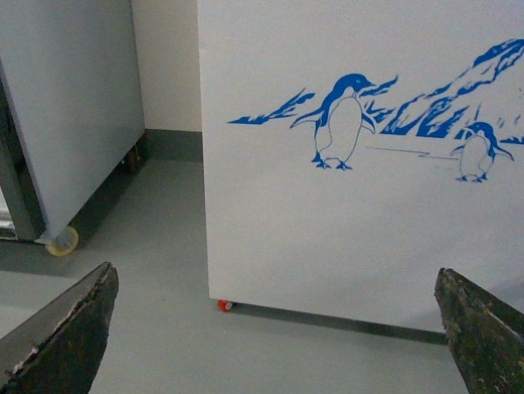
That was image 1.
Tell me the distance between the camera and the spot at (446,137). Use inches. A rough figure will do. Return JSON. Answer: {"value_in": 18}
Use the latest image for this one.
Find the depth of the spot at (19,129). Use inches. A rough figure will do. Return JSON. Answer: {"value_in": 25}
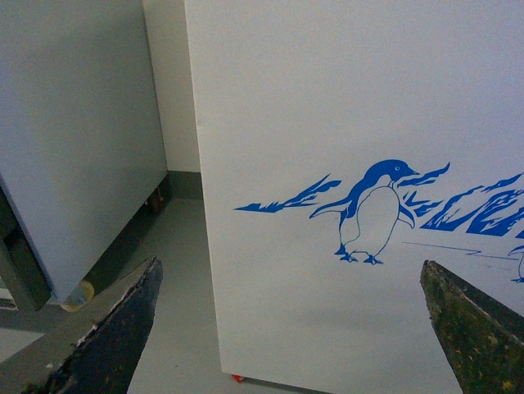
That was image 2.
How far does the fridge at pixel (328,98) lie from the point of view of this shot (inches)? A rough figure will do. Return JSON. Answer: {"value_in": 12}
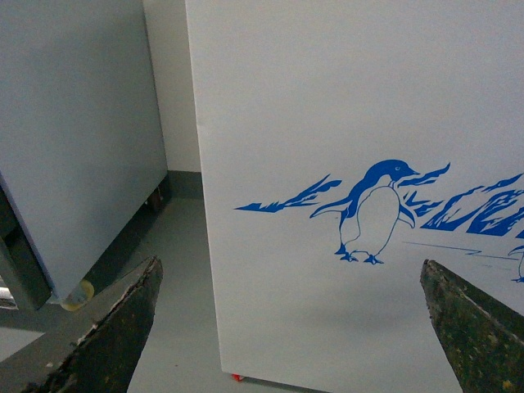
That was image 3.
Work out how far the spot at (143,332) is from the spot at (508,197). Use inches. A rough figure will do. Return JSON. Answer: {"value_in": 14}
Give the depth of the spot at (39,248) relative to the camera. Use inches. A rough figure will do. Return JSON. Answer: {"value_in": 22}
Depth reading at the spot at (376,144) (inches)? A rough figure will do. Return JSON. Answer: {"value_in": 12}
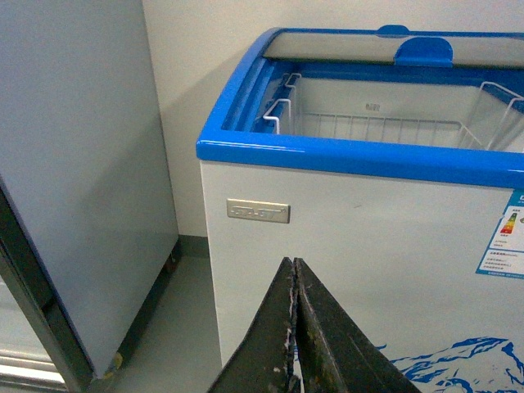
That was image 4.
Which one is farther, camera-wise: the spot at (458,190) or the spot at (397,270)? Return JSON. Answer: {"value": "spot at (397,270)"}
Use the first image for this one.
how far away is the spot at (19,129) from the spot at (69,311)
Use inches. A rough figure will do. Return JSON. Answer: {"value_in": 27}
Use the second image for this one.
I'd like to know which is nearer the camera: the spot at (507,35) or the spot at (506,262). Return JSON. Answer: {"value": "spot at (507,35)"}
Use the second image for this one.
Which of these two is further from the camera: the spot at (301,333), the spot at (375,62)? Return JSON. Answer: {"value": "spot at (301,333)"}
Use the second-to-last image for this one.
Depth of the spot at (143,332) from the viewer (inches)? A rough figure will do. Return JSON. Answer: {"value_in": 4}
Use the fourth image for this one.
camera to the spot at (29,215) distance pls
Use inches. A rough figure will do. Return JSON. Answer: {"value_in": 21}
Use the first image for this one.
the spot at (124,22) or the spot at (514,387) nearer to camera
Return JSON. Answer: {"value": "spot at (514,387)"}
